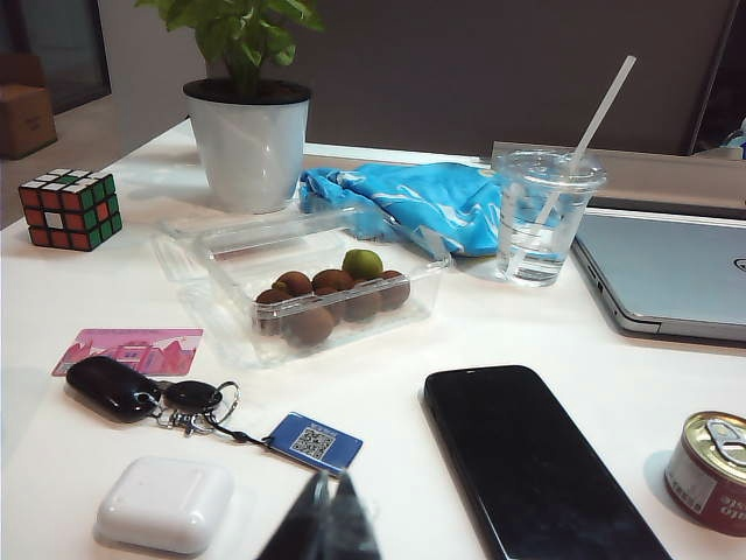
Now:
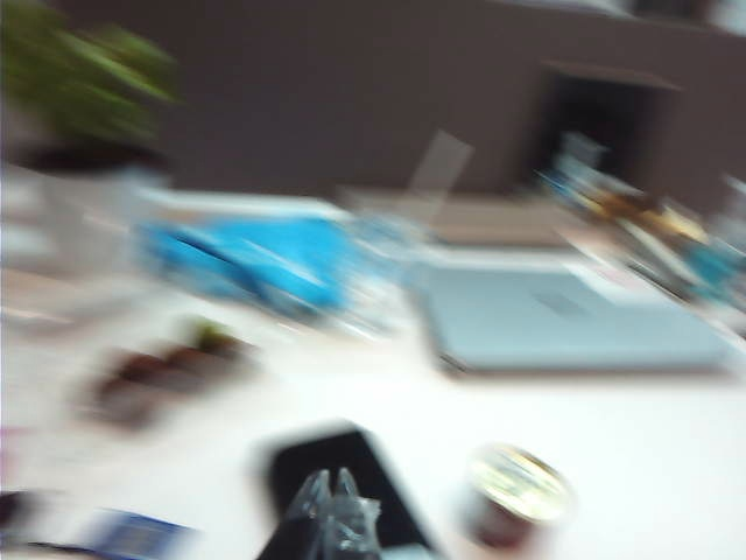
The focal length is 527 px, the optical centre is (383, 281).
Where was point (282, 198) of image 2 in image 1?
[426, 151]
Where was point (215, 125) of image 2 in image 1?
[365, 73]
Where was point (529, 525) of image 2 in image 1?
out of view
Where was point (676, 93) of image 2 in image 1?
out of view
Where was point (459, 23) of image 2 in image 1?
out of view
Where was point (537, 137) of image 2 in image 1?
[724, 82]
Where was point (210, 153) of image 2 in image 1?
[359, 102]
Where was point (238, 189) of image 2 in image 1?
[383, 140]
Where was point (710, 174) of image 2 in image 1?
out of view
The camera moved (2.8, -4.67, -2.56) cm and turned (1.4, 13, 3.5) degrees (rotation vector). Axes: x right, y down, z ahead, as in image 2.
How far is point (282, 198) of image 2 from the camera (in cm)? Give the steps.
Same point in image 1: (426, 151)
Lens distortion: small
With the camera's turn undone = (426, 151) rotated by (-1.4, -13, -3.5) degrees = (298, 165)
Shift in y = 165 - 198 = -33 px
Pixels from centre = 165 - 281 = -116 px
Depth = (focal length * move down - pixels from centre * move ahead) / shift = (527 * (-4.67) - (-116) * (-2.56)) / (-33) = (-2461.09 - 296.96) / (-33) = -2758.05 / (-33) = 83.6 cm
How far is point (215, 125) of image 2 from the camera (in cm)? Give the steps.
Same point in image 1: (365, 73)
Lens distortion: small
With the camera's turn undone = (365, 73) rotated by (-1.4, -13, -3.5) degrees = (230, 86)
Shift in y = 86 - 125 = -39 px
Pixels from centre = 86 - 281 = -195 px
Depth = (focal length * move down - pixels from centre * move ahead) / shift = (527 * (-4.67) - (-195) * (-2.56)) / (-39) = (-2461.09 - 499.2) / (-39) = -2960.29 / (-39) = 75.9 cm
